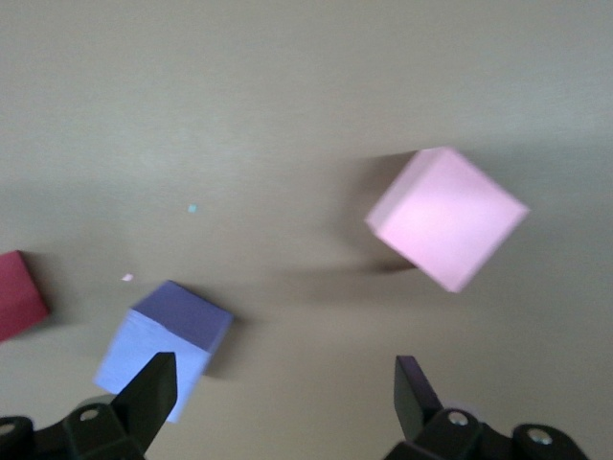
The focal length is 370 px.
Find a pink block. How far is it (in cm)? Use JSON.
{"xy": [443, 215], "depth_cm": 21.4}
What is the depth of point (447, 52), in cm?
25.1
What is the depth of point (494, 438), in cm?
10.3
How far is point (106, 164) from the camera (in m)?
0.276
